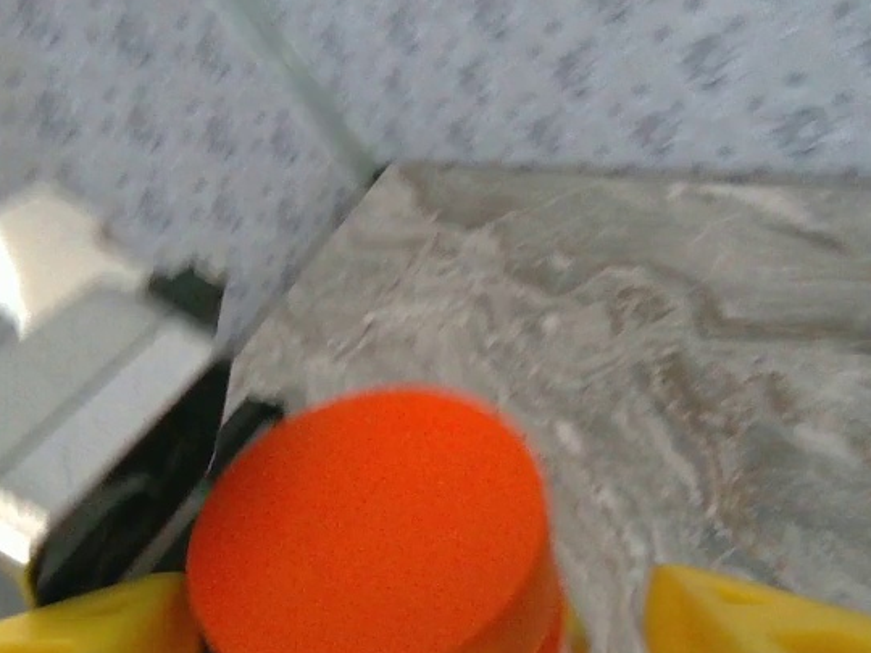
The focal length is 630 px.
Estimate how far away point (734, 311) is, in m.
0.444
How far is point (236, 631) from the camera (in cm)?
7.2
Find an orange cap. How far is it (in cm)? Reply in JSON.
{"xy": [373, 579], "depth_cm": 7.3}
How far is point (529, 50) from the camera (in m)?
0.547
